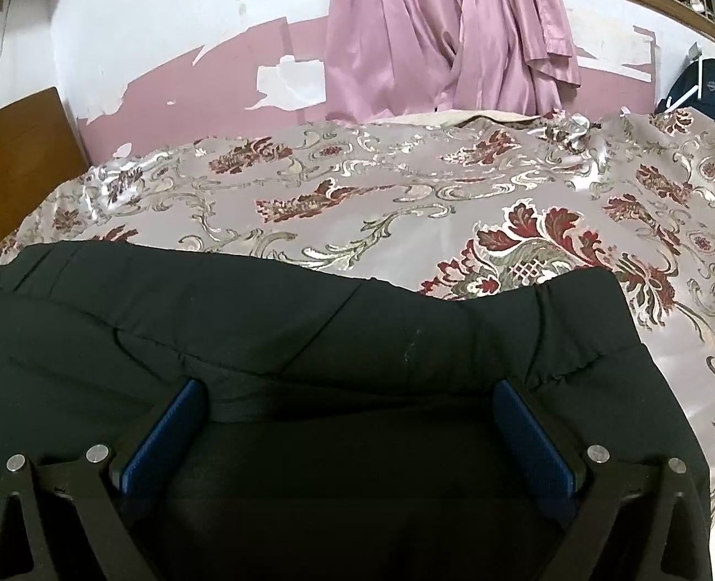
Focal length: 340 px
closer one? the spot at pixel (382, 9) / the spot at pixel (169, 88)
spot at pixel (382, 9)
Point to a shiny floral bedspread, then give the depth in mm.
(399, 199), 298 mm
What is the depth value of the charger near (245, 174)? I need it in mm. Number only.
Not in the image
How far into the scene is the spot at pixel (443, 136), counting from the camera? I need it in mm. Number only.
574
